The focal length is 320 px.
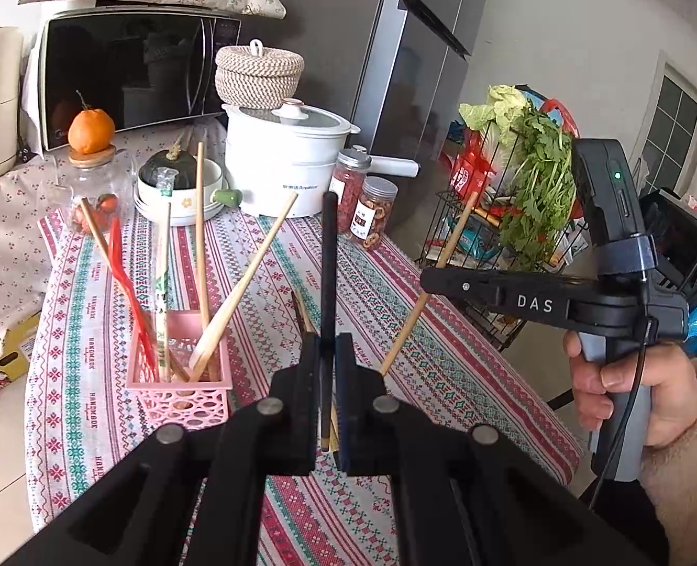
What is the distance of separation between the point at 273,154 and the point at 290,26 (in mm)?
515

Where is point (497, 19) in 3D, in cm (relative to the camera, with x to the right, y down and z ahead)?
(138.2, -226.1, 188.7)

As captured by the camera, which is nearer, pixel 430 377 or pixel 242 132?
pixel 430 377

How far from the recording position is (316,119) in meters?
0.544

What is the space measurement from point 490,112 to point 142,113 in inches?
26.18

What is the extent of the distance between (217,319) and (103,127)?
0.389 metres

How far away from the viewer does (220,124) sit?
70.7 cm

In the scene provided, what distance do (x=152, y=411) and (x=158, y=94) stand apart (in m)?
0.614

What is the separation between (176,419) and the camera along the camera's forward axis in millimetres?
219

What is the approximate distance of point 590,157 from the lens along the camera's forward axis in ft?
0.418

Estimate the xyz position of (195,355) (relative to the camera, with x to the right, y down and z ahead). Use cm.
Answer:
(-12.3, 6.1, 23.8)

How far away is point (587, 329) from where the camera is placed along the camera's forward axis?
0.119 metres

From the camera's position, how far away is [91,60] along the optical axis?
31.3 cm

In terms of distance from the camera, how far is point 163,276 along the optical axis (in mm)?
212

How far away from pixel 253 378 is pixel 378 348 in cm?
16.0

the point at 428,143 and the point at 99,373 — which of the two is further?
the point at 428,143

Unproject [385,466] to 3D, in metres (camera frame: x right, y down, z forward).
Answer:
(0.010, 0.044, 0.068)

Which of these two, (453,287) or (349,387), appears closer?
(349,387)

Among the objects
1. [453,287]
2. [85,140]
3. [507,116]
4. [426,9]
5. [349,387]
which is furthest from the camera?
[426,9]

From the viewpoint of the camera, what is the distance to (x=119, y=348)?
11.35 inches

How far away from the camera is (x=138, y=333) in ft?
0.686

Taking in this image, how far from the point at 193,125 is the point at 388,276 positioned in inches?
22.97

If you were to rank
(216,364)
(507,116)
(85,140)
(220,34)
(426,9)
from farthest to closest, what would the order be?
(426,9), (220,34), (507,116), (85,140), (216,364)
